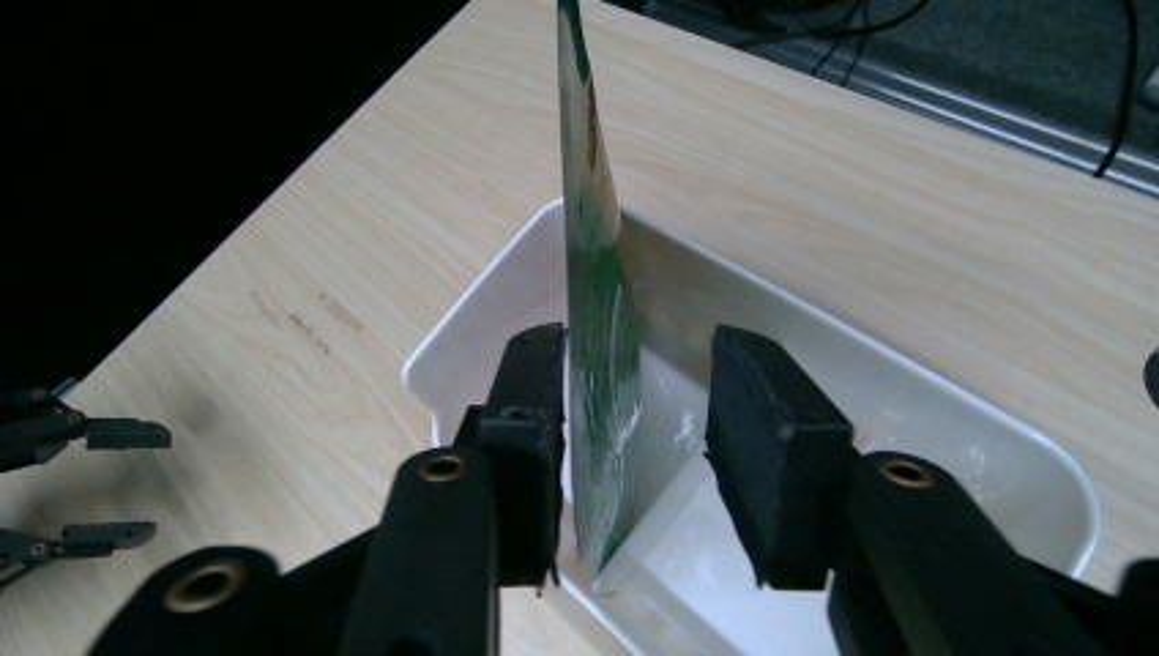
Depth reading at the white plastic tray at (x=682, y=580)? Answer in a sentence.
The white plastic tray at (x=682, y=580) is at a depth of 279 millimeters.
